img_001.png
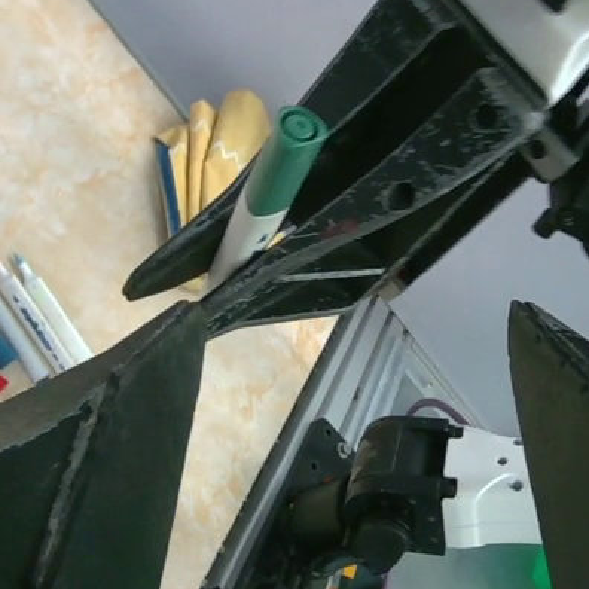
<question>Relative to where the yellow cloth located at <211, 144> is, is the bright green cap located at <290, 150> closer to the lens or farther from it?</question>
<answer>closer</answer>
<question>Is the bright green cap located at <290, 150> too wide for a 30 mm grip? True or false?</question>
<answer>false</answer>
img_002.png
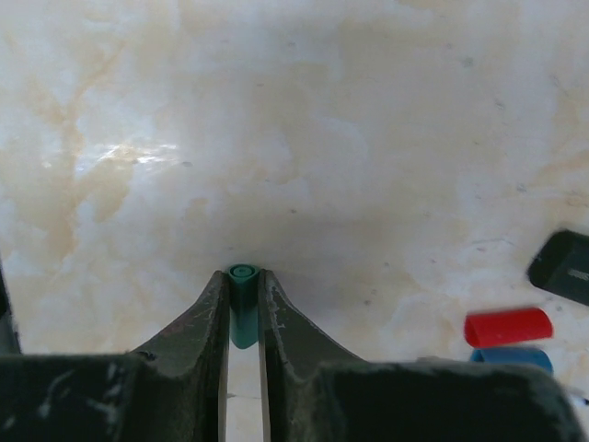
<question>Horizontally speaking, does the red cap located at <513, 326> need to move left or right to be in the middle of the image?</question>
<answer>left</answer>
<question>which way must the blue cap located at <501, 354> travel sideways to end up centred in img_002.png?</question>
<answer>left</answer>
